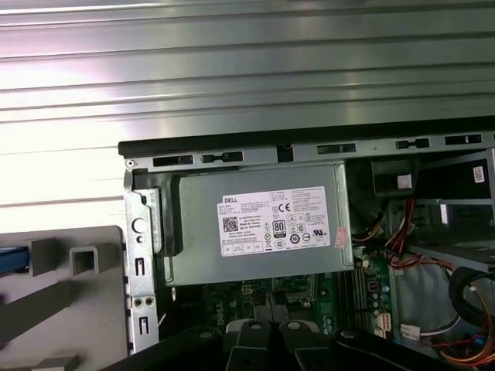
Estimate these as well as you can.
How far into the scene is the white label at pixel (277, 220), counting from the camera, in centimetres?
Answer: roughly 21.6 cm
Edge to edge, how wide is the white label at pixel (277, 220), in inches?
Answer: roughly 1.6 in
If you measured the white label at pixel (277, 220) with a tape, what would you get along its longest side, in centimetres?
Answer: roughly 7.6 cm
